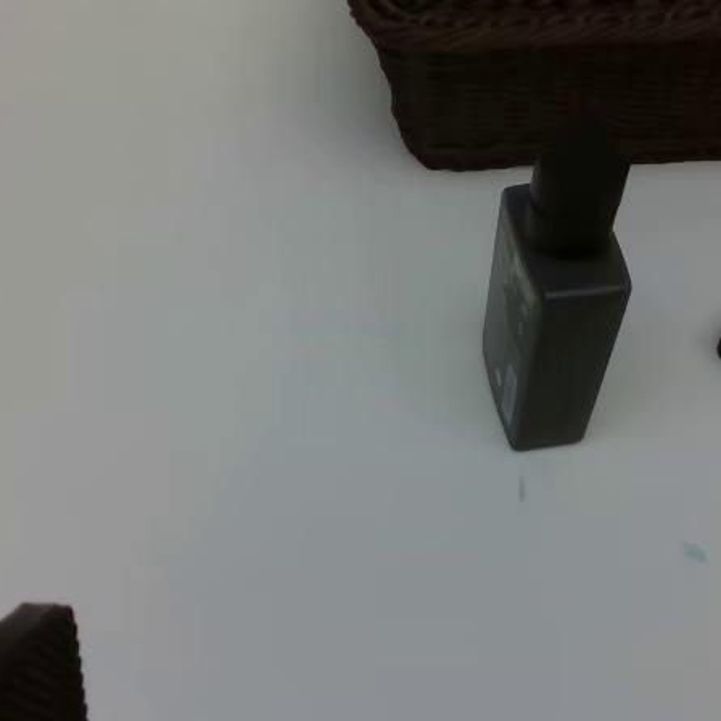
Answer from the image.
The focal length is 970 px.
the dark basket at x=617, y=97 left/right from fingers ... 0.11 m to the right
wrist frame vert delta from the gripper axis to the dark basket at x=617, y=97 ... 0.02 m up
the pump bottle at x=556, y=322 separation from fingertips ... 0.23 m
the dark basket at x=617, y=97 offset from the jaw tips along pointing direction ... 0.39 m
